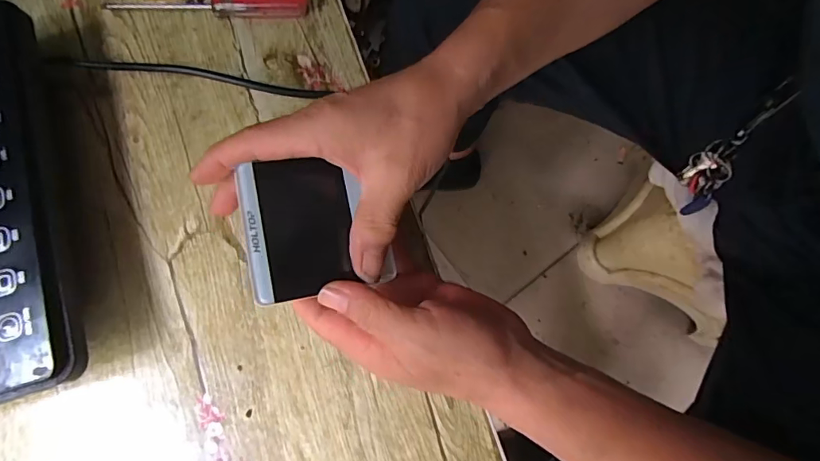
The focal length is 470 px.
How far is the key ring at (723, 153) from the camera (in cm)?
45.5
